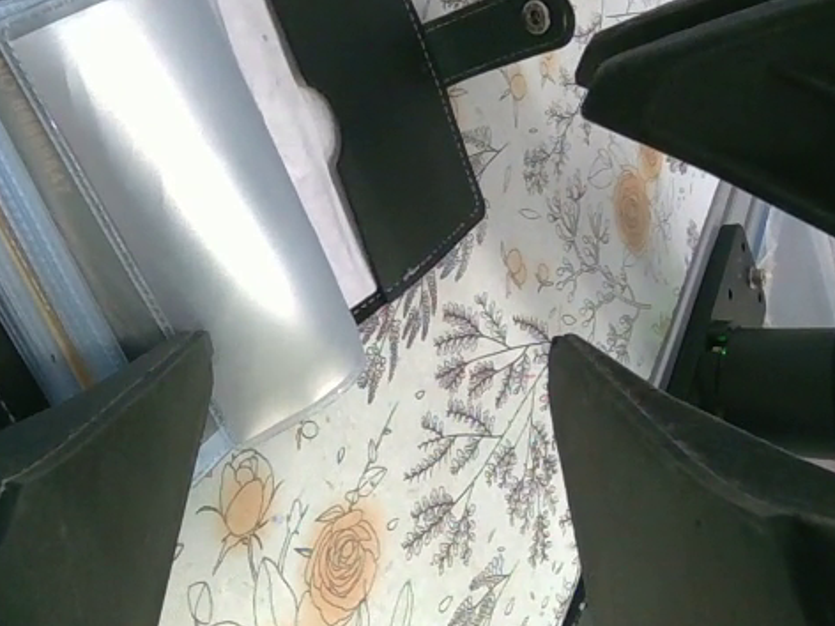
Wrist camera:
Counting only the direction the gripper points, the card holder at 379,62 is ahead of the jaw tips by 94 millimetres.
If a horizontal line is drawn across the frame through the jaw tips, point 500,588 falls below it.
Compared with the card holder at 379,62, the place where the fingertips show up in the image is lower.
